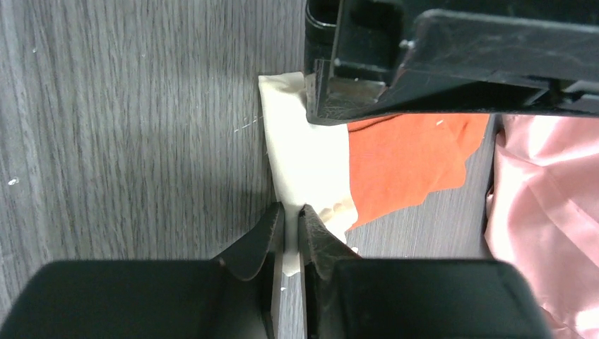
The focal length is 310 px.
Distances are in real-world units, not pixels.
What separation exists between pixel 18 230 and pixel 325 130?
0.383ft

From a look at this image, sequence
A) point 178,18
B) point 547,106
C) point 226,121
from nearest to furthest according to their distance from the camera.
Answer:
point 547,106 < point 178,18 < point 226,121

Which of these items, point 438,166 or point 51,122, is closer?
point 51,122

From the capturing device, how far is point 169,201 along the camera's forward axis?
0.116 meters

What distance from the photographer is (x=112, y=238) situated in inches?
4.13

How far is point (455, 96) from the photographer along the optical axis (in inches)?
3.79

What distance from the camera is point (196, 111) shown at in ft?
0.374

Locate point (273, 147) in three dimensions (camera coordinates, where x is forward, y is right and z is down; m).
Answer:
(0.136, -0.010, -0.011)

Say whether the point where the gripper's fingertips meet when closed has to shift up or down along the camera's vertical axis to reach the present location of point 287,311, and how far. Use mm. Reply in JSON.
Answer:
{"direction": "down", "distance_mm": 63}

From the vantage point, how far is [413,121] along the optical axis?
0.655ft

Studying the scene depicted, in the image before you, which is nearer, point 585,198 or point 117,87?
point 117,87

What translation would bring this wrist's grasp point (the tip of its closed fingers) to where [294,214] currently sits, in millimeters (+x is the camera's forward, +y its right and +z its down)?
(-4, 3, 1)

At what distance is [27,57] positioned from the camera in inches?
3.18

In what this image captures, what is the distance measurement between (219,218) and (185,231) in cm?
1.5

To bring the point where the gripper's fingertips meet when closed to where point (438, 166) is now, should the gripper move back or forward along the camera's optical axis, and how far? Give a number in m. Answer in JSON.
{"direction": "forward", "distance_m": 0.072}

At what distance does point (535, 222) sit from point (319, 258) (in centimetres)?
39.9

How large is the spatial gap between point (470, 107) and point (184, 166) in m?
0.100

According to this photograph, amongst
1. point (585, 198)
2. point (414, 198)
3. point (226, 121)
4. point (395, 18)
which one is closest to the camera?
point (395, 18)

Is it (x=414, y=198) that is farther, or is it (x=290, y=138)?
(x=414, y=198)

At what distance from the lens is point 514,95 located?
8.4 cm

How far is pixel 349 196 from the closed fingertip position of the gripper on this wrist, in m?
0.032

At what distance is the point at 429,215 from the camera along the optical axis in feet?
0.921

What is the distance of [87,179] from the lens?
0.315 ft

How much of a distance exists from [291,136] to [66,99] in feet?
0.269

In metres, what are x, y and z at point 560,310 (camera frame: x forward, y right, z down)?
(0.377, 0.330, 0.171)

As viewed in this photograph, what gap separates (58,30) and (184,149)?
0.162 ft

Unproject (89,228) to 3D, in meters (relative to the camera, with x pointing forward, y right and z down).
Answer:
(0.100, -0.068, 0.018)
